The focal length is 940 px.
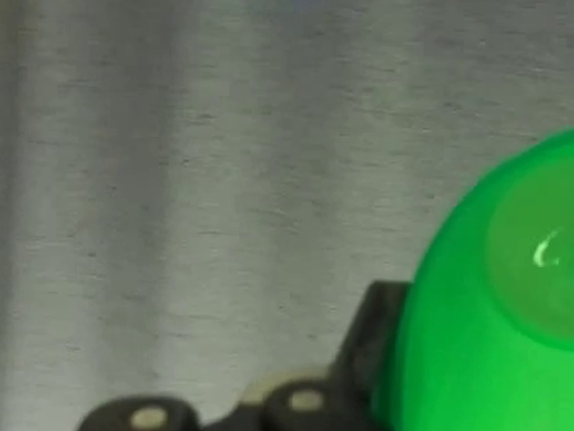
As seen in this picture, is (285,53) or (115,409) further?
(285,53)

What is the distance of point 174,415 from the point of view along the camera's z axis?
0.378 feet

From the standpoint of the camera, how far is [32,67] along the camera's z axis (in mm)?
1299

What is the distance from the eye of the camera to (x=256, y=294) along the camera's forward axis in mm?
1162

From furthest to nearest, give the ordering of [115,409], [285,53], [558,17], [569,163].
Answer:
[285,53]
[558,17]
[569,163]
[115,409]

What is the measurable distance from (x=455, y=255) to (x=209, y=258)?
1049 millimetres

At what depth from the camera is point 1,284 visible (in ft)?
4.48

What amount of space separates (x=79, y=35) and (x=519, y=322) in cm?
117.5

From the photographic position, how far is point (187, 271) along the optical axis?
121.0 cm

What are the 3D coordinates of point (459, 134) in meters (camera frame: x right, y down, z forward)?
(0.190, -0.089, 1.017)

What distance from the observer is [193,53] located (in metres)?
1.18

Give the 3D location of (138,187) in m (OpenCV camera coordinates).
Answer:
(-0.186, -0.037, 1.238)

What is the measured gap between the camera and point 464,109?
1.01 m

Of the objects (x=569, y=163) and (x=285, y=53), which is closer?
(x=569, y=163)

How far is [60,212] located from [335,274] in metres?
0.41

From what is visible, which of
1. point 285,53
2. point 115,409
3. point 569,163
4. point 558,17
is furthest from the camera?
point 285,53

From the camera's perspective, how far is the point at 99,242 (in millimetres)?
1275

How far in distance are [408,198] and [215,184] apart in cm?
25.8

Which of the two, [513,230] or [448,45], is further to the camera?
[448,45]

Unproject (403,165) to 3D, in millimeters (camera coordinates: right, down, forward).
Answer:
(132, -57, 1052)

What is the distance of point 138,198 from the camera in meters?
1.24
